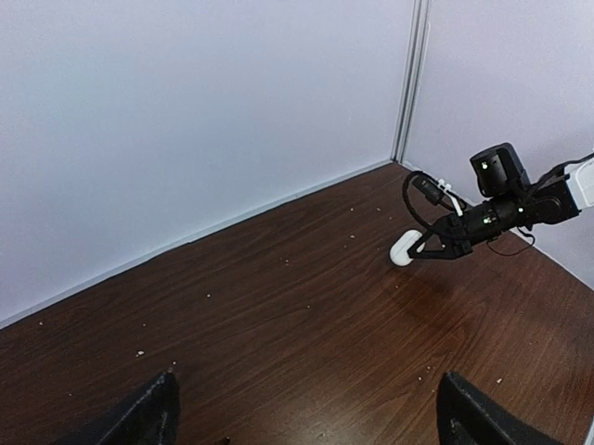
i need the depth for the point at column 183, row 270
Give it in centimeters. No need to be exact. 50 centimeters
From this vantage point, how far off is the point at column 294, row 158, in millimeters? 649 millimeters
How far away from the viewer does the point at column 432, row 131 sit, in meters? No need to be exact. 0.76 meters
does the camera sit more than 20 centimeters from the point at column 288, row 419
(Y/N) Y
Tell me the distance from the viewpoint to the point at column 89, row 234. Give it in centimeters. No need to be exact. 44 centimeters
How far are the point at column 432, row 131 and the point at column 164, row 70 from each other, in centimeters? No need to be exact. 67 centimeters
